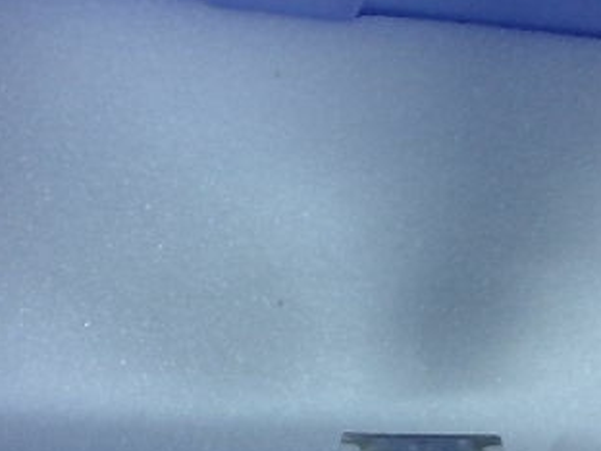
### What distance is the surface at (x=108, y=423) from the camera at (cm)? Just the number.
21.3

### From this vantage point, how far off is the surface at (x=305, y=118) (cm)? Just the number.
20.5

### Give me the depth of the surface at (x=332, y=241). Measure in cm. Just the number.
20.9

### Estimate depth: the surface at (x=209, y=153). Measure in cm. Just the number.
20.6

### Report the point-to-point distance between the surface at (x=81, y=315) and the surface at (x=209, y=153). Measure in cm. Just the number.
4.8

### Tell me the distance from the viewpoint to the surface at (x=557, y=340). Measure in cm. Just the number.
21.3

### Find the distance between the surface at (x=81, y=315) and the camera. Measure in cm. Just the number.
21.0

